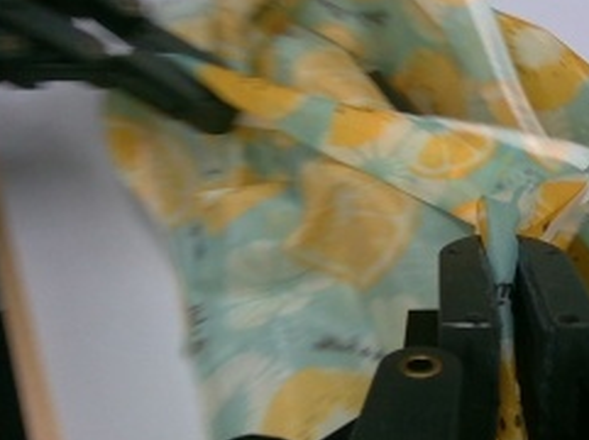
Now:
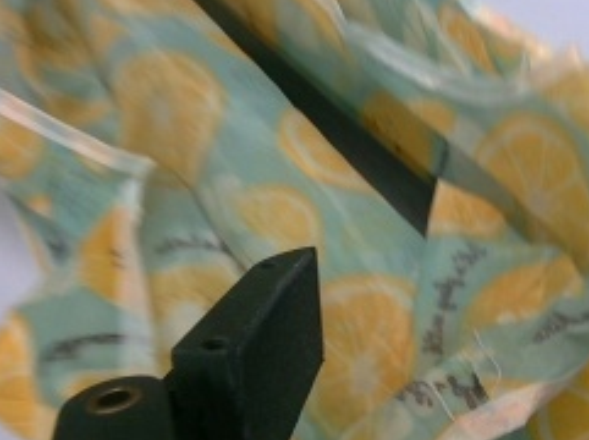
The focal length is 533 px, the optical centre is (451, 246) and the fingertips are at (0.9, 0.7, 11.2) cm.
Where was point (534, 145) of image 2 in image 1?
out of view
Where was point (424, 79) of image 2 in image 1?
out of view
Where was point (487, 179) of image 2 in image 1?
out of view
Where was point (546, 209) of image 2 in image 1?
out of view
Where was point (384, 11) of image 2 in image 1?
[585, 137]
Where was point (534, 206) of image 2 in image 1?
out of view
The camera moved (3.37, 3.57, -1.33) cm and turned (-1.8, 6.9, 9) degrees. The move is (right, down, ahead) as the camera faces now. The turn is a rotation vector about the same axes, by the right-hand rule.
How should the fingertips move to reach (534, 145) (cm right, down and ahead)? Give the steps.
Same point in image 1: out of view, so can't triangulate
Depth by eye ≈ 13.4 cm
Right of the camera = (x - centre x) * depth / focal length = (534 - 451) * 13.4 / 533 = 2.1 cm
Down from the camera = (y - centre y) * depth / focal length = (145 - 246) * 13.4 / 533 = -2.5 cm
Offset = (right, down, depth) - fingertips = (2.1, -2.5, 13.4) - (0.9, 0.7, 11.2) = (1.2, -3.2, 2.2) cm
If I closed now, would that point be between the fingertips? no
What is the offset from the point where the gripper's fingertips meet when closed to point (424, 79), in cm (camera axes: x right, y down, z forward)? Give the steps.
Same point in image 1: out of view, so can't triangulate
Depth by eye ≈ 15.8 cm
Right of the camera = (x - centre x) * depth / focal length = (424 - 451) * 15.8 / 533 = -0.8 cm
Down from the camera = (y - centre y) * depth / focal length = (79 - 246) * 15.8 / 533 = -5.0 cm
Offset = (right, down, depth) - fingertips = (-0.8, -5.0, 15.8) - (0.9, 0.7, 11.2) = (-1.7, -5.7, 4.6) cm
If I closed now, would that point be between the fingertips? no
